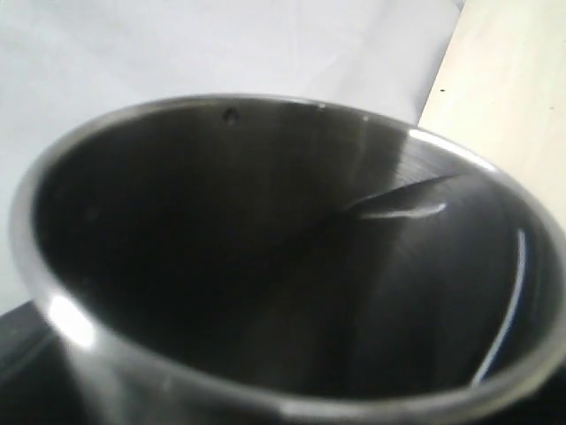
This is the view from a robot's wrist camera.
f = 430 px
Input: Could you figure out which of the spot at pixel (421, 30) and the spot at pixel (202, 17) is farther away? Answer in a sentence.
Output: Given the spot at pixel (421, 30) and the spot at pixel (202, 17), the farther one from the lens is the spot at pixel (421, 30).
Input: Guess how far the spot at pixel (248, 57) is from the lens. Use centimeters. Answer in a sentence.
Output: Seen from the camera, the spot at pixel (248, 57) lies at a depth of 44.6 centimeters.
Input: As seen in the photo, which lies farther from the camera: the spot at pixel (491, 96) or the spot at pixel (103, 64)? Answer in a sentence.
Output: Between the spot at pixel (491, 96) and the spot at pixel (103, 64), the one lying at greater depth is the spot at pixel (491, 96).
